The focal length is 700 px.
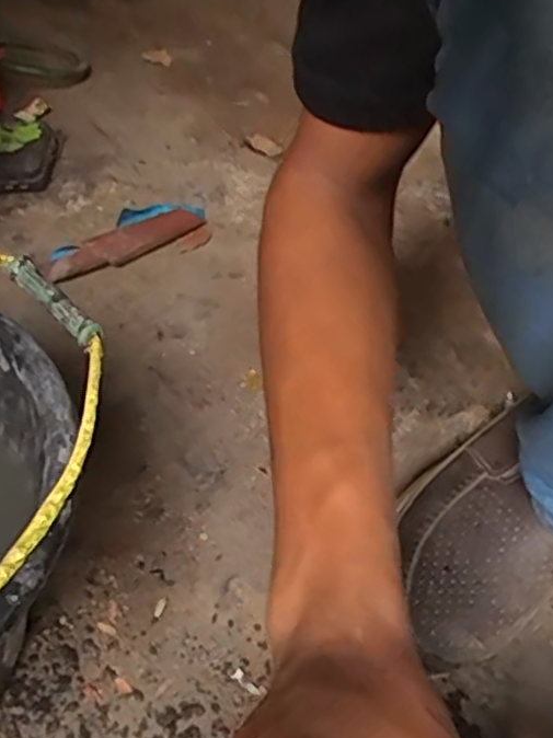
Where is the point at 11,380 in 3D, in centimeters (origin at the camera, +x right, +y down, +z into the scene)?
(-15.4, 0.7, 39.9)

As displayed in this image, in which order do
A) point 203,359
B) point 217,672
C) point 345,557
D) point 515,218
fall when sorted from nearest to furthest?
point 515,218 < point 345,557 < point 217,672 < point 203,359

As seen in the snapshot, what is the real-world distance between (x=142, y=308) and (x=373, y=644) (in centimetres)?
51.5

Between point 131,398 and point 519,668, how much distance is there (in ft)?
1.193

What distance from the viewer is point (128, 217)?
74.6 centimetres

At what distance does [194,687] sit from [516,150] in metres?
0.400

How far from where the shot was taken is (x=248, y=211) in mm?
790

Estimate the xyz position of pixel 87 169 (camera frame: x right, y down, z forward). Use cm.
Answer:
(-21.8, -23.0, 79.7)

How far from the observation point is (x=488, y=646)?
1.468ft

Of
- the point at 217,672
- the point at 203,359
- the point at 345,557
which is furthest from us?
the point at 203,359

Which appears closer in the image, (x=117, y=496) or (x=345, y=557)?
(x=345, y=557)

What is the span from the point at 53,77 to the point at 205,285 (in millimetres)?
437

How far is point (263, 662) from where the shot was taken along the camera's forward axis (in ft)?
1.556

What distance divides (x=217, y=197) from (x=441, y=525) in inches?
18.62

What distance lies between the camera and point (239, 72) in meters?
1.024

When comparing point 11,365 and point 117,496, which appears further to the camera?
point 117,496

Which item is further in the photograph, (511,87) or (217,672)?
(217,672)

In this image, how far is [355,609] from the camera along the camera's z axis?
247mm

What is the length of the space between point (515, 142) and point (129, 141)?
0.718 meters

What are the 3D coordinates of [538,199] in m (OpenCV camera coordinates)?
(0.076, -0.049, 0.206)

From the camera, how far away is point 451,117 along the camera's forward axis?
0.215 meters

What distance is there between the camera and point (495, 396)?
2.007 ft

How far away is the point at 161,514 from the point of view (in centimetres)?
54.1
